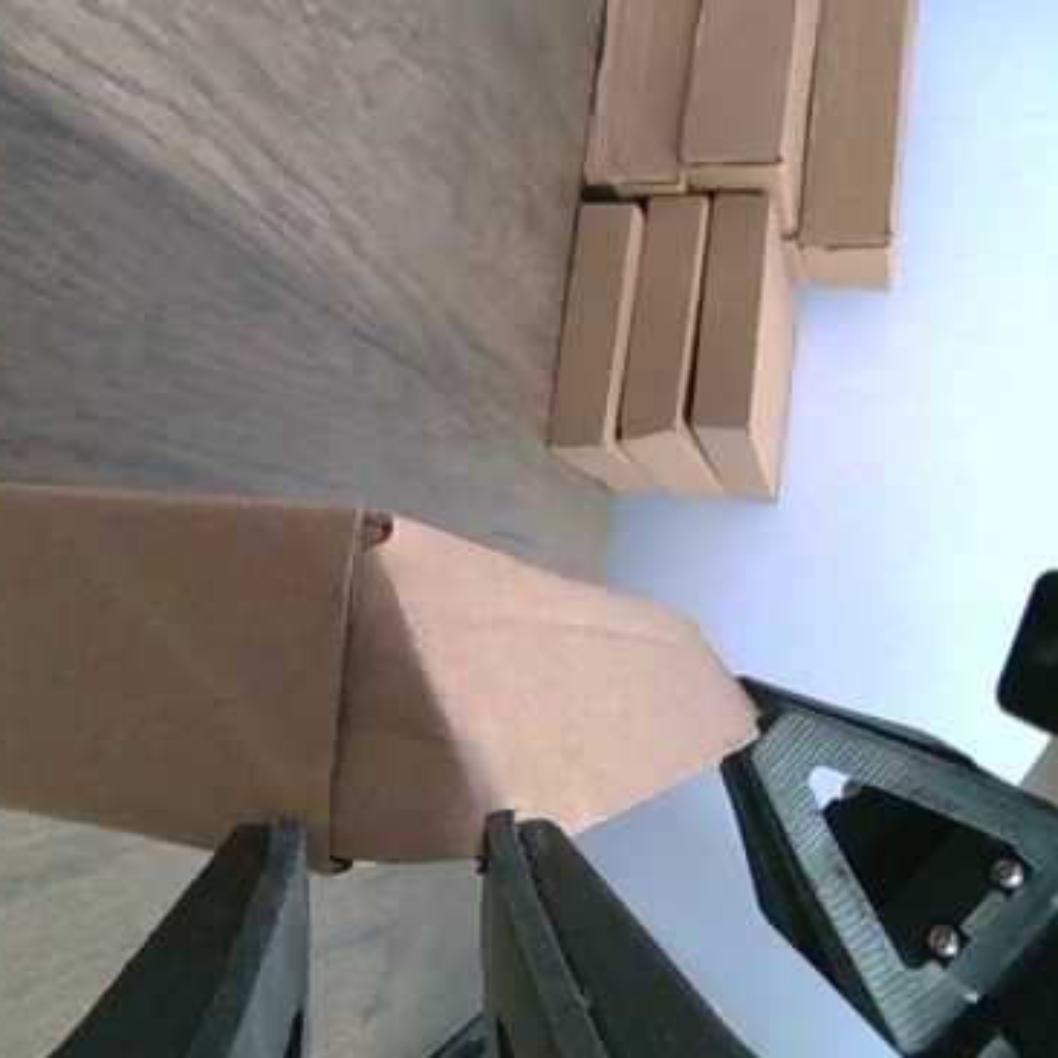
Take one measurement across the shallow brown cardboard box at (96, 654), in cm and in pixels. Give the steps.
Actual size ≈ 2.8 cm
Endpoints: (85, 820), (108, 494)
Apparent size = √((108 - 85)² + (820 - 494)²) = 327 px
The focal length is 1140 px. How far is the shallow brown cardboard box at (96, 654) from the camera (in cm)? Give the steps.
Distance from the camera = focal length × actual size / apparent size = 1140 × 2.8 / 327 = 9.8 cm
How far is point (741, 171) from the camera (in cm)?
60.0
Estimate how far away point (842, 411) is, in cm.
77.0
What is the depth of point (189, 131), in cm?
28.8
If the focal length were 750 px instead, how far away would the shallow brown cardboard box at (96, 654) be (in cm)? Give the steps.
Distance from the camera = focal length × actual size / apparent size = 750 × 2.8 / 327 = 6.4 cm
